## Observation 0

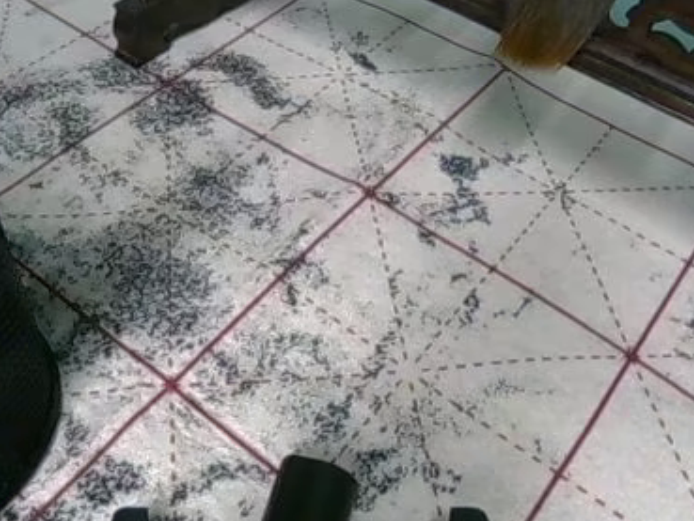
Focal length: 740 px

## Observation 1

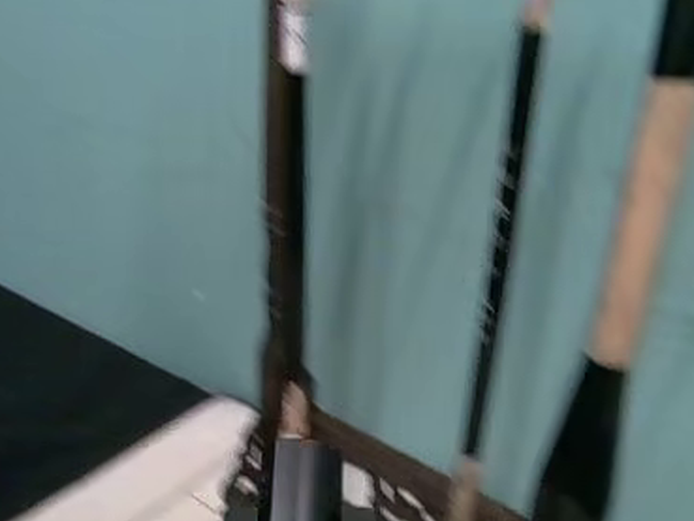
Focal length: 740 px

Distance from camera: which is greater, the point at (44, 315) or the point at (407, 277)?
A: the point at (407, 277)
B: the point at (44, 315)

B

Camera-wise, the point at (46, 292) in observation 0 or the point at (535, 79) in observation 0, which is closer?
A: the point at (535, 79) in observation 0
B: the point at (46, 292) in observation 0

B

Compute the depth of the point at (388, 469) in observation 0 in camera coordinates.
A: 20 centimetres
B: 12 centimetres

A

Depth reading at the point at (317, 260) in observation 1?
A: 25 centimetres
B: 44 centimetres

B

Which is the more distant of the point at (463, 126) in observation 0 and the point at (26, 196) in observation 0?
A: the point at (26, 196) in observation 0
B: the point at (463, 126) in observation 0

B

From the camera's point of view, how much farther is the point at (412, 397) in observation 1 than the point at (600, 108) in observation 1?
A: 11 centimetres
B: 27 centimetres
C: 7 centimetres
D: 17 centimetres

A

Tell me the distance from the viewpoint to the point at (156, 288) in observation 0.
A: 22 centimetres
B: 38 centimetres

A

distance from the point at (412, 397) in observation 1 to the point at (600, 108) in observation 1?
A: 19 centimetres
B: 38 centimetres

A

